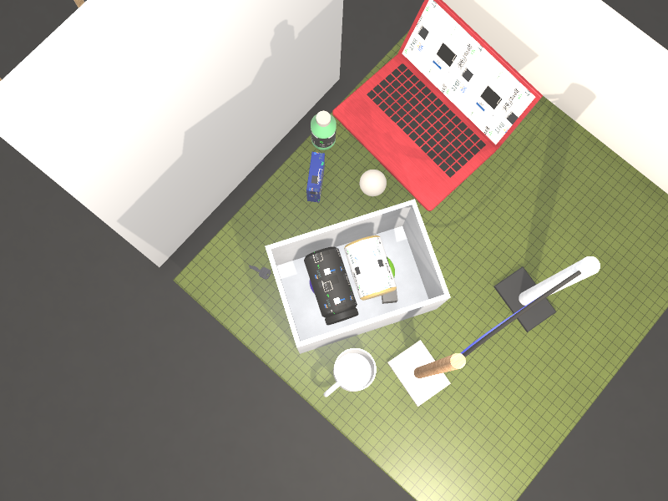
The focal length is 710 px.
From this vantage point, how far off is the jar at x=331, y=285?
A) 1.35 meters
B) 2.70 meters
A)
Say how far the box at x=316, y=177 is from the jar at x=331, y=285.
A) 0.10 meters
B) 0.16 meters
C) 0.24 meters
C)
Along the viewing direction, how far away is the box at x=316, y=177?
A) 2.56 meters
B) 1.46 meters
B)
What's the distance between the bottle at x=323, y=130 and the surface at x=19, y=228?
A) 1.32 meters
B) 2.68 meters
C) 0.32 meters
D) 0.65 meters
A)
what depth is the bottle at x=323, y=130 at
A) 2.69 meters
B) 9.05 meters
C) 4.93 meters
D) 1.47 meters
D)
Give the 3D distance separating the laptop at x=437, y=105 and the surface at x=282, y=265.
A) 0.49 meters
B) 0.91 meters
A)
